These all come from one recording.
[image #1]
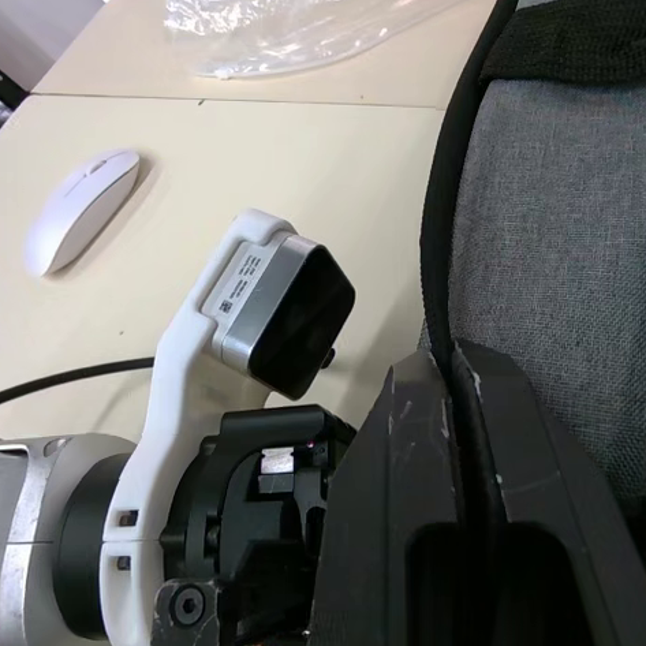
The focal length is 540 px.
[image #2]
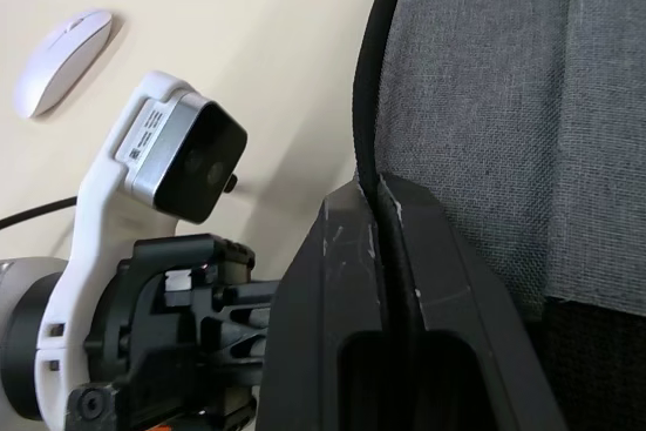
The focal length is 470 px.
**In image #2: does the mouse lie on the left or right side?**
left

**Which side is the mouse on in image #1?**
left

